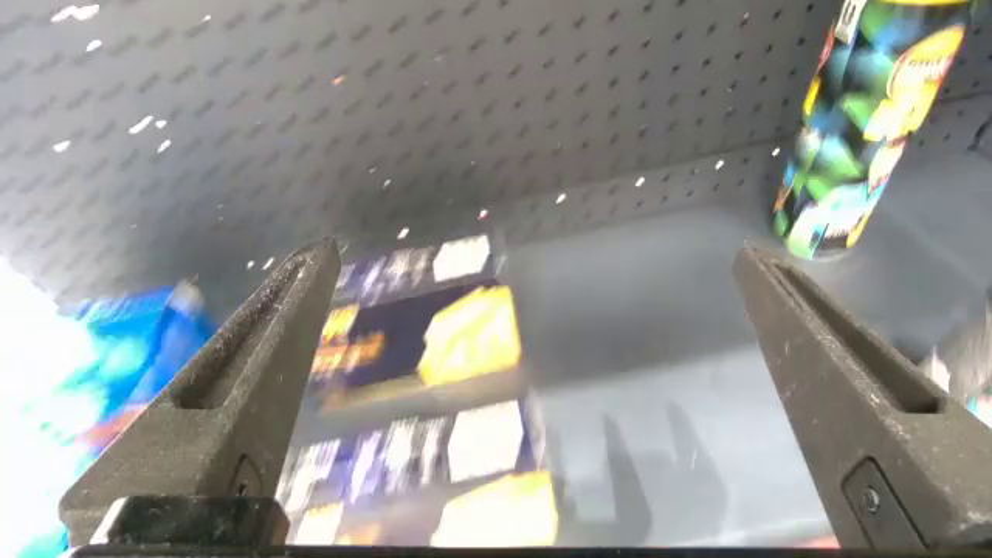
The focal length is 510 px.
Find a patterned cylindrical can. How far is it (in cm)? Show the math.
Location: (893, 37)
Endpoints: (808, 91), (906, 140)
Span in pixels = sqrt((906 - 808)^2 + (140 - 91)^2) = 110 px
Actual span ≈ 7.7 cm
Depth = focal length * actual span / span in pixels = 510 * 7.7 / 110 = 35.7 cm
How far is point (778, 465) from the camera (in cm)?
31.3
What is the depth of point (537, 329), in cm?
41.1
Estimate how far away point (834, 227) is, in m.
0.399
